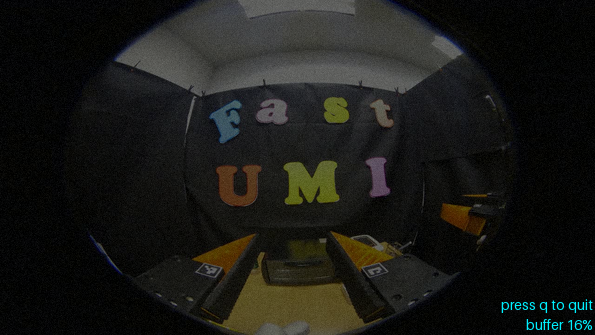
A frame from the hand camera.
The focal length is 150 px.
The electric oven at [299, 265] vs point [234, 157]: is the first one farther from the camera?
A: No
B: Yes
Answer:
A
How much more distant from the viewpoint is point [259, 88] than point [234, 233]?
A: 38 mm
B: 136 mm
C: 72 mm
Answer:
B
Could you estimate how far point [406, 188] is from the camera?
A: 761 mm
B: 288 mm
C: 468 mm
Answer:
A
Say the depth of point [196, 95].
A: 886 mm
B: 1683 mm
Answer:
A
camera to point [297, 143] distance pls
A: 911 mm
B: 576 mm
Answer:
A
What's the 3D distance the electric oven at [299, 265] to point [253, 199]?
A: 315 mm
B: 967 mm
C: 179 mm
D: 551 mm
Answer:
D
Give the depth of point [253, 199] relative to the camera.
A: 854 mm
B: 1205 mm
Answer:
A
